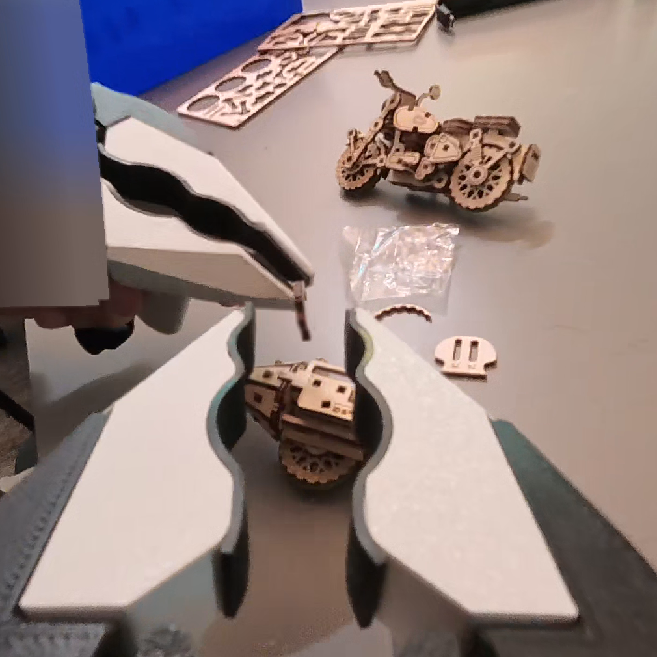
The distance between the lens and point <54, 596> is 0.061 meters.
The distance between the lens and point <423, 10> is 0.515 meters.
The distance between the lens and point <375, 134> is 0.337 meters.
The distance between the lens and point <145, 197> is 0.200 meters.
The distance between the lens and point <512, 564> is 0.068 meters.
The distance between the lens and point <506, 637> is 0.060 meters.
